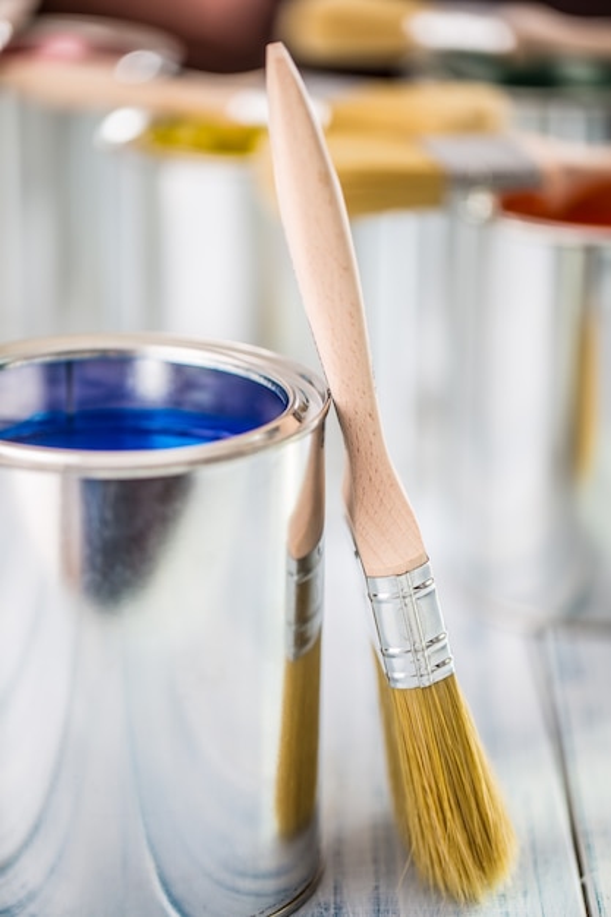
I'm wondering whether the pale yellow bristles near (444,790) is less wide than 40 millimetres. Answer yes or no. Yes.
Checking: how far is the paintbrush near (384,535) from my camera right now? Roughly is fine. Close to 566 millimetres.
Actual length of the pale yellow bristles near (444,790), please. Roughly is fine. Estimated 61 millimetres.
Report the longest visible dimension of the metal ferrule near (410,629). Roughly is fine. close to 26 millimetres
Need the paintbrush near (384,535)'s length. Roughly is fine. I make the paintbrush near (384,535) about 204 millimetres.
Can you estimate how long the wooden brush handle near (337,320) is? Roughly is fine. I'd say 123 millimetres.
